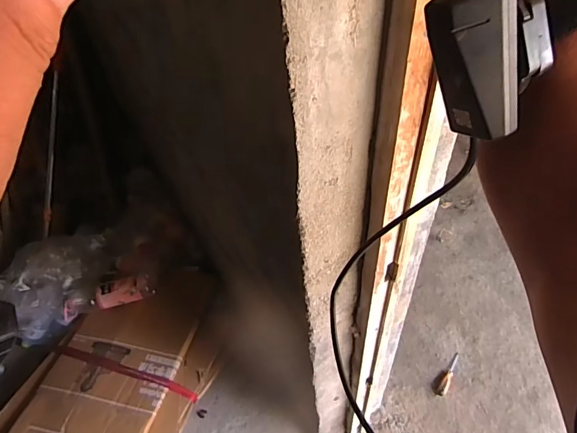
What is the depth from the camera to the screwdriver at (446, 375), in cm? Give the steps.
Edges: (455, 352), (441, 396)
Actual size parallel to the image plane: about 17.7 cm
Apparent size = sqrt((455 - 441)^2 + (396 - 352)^2) = 46 px
Focal length: about 400 px
Distance from the camera = focal length * actual size / apparent size = 400 * 17.7 / 46 = 153.9 cm
